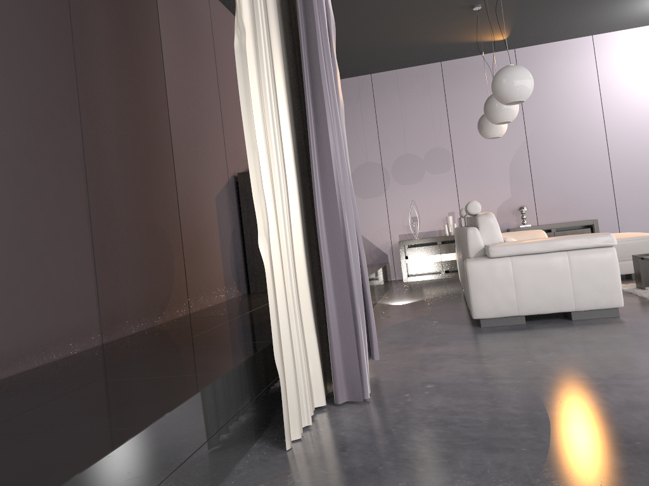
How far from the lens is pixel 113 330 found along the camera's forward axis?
9.71 ft

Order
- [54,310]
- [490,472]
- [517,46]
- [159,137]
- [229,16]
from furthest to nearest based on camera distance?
[517,46] → [229,16] → [159,137] → [54,310] → [490,472]

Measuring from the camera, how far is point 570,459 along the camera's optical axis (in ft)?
5.21

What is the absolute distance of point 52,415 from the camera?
5.13 ft

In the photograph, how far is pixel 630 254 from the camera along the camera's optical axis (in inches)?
203

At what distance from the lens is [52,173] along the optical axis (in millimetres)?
2640

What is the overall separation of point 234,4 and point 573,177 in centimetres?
497

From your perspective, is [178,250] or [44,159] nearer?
[44,159]

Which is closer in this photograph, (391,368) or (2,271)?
(2,271)

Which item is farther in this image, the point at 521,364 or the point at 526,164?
the point at 526,164

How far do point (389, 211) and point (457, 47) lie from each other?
2387 millimetres

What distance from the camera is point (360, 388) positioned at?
7.63 ft

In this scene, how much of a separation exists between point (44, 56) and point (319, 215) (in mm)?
1562

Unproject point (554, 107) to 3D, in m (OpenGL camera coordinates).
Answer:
(3.11, 1.47, -7.60)

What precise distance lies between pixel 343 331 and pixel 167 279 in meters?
1.66

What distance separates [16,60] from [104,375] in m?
1.47

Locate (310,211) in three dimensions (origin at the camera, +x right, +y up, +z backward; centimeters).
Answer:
(-6, 2, -256)

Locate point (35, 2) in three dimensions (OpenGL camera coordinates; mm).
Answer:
(-1376, 1014, -2675)

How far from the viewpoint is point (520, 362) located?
2703 millimetres

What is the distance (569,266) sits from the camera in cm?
357

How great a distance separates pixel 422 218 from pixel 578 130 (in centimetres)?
239

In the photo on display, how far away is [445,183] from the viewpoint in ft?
25.8

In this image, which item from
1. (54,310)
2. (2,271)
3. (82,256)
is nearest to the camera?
(2,271)
